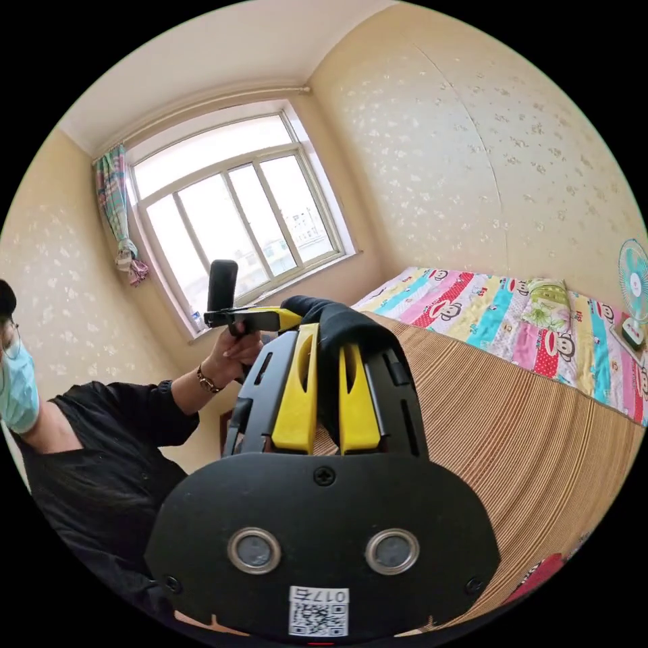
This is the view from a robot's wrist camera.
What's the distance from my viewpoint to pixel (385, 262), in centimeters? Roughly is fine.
It's 188 cm away.
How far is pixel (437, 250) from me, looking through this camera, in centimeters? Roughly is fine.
Somewhere near 129 cm.
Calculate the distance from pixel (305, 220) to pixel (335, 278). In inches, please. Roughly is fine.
It comes to 27 in.
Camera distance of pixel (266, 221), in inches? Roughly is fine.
About 62 in from the camera.
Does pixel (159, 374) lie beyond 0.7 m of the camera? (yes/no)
Yes
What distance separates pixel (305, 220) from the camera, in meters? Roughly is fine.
It's 1.73 m away.
